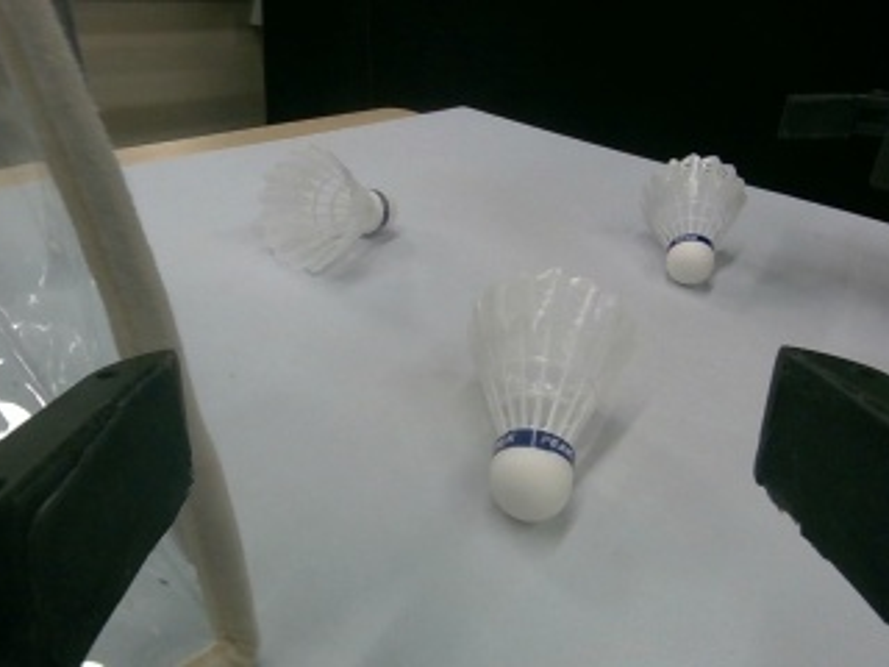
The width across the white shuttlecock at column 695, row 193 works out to 57 mm.
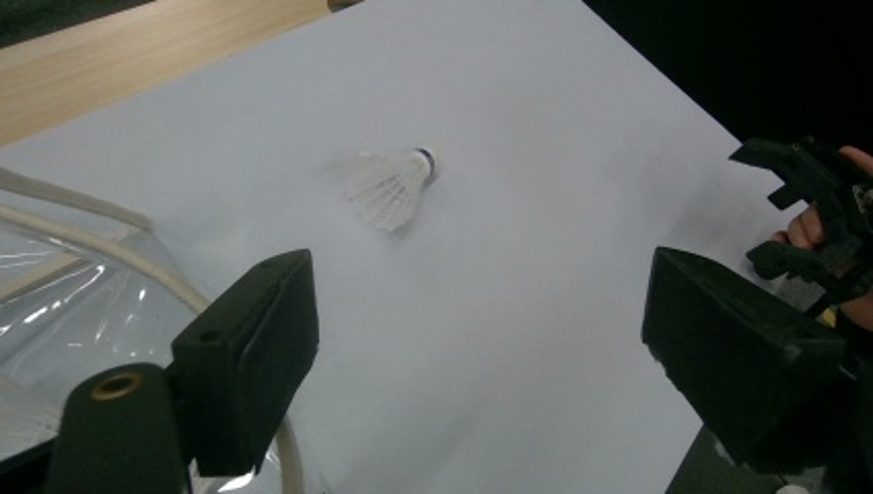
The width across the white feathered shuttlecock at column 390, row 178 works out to 61 mm.
